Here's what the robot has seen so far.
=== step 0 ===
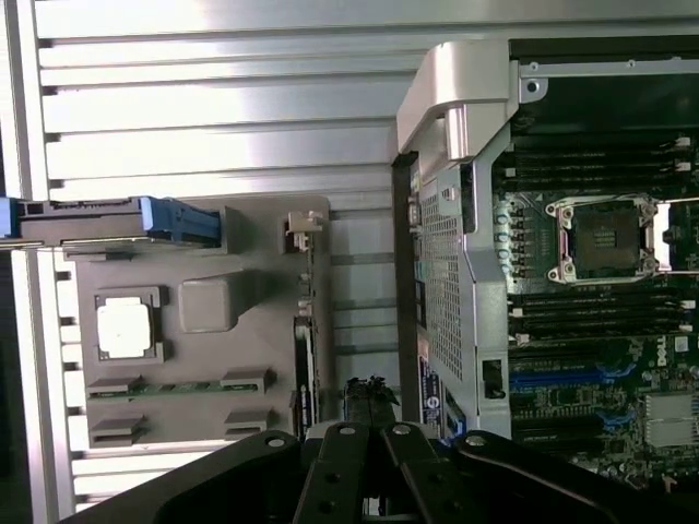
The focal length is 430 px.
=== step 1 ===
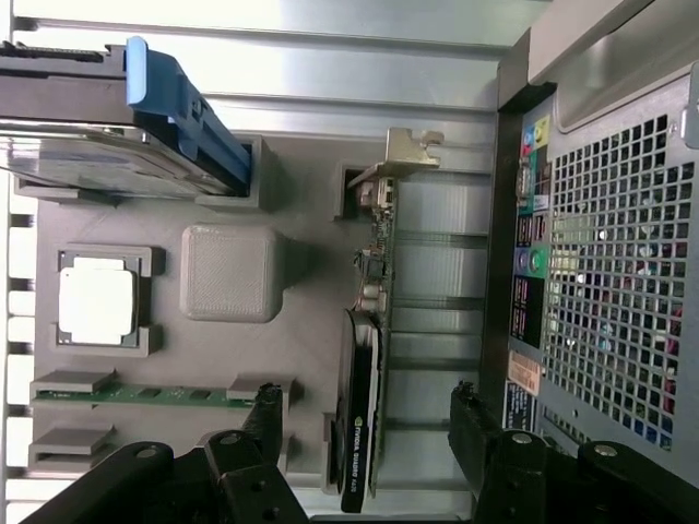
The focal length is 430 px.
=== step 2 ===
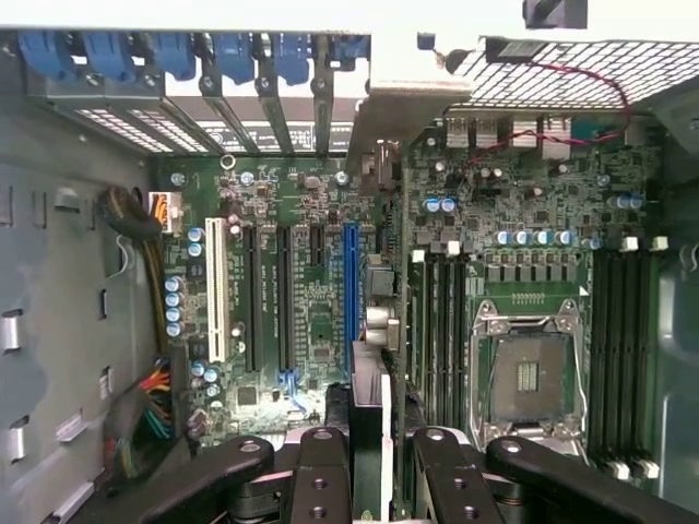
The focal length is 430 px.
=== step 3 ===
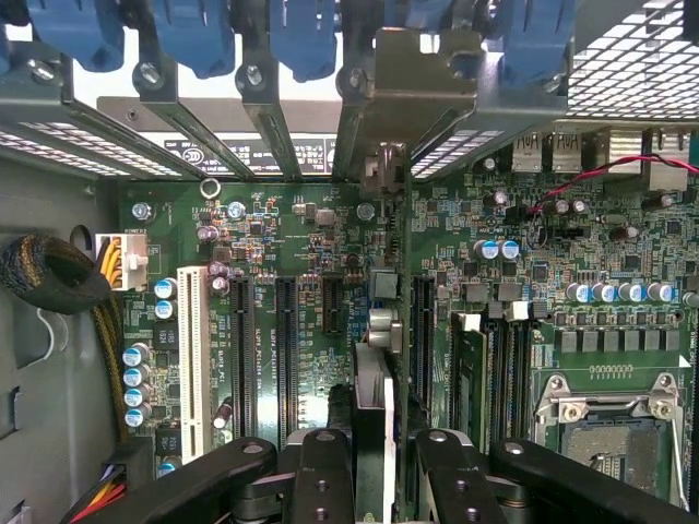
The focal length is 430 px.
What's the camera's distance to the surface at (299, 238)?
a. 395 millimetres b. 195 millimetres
b.
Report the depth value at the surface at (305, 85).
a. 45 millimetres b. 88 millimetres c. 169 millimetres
b.
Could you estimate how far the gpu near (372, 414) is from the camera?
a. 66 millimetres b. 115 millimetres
b.
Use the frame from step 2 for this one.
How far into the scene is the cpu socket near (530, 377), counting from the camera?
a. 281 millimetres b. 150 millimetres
a.
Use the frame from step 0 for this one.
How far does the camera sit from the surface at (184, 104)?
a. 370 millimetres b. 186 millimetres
a.
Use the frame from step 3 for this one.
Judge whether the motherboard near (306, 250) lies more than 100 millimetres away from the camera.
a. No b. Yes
b.
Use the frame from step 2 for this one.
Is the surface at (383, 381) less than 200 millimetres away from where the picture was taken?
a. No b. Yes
b.
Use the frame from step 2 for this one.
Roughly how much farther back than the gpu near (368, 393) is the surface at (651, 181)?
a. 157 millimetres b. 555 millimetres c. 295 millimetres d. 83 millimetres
a.
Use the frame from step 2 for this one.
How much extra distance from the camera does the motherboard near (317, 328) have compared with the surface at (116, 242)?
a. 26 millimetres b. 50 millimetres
b.
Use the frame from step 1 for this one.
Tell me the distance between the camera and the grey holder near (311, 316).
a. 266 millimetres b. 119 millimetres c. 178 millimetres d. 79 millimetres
a.
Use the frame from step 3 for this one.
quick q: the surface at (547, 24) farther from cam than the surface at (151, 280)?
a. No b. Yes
a.
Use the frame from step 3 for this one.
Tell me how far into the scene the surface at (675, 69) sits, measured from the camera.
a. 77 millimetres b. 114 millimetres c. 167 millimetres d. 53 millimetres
b.
